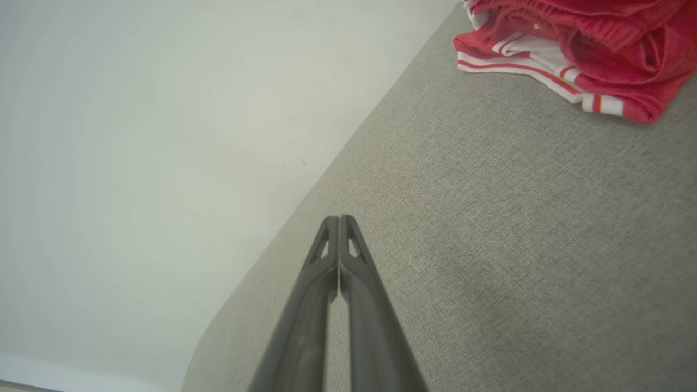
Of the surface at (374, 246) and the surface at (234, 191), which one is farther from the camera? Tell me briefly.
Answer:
I think the surface at (234, 191).
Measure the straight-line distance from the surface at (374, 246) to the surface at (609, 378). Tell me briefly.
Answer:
Approximately 7.4 inches.
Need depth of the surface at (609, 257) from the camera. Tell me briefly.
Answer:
4.9 inches from the camera.
